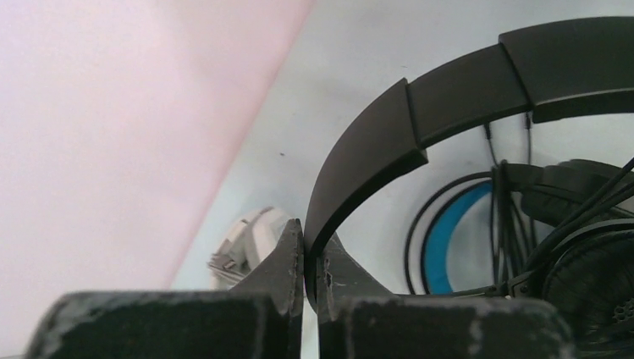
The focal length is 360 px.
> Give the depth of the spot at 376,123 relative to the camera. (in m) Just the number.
0.092
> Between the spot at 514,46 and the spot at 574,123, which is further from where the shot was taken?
spot at 574,123
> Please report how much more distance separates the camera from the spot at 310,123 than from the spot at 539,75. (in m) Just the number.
0.501
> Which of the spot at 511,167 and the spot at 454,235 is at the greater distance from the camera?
spot at 454,235
